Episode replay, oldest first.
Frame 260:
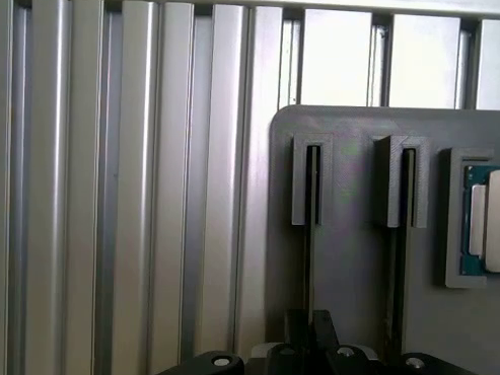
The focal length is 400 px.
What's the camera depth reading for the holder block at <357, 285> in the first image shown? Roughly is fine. Approx. 17 centimeters.
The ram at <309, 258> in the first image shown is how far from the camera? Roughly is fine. Approx. 17 centimeters.
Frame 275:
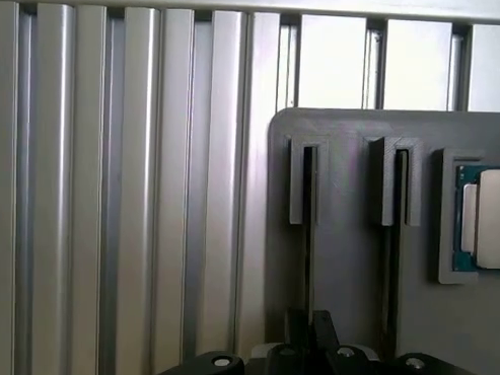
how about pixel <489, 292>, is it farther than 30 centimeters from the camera No.
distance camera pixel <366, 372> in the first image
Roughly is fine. Approx. 10 centimeters.
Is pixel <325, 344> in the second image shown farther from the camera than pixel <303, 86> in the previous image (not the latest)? No.
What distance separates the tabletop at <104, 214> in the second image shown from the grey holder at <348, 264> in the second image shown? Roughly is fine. Approx. 12 centimeters.
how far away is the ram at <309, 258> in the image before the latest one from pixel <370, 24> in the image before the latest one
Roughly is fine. Approx. 11 centimeters.
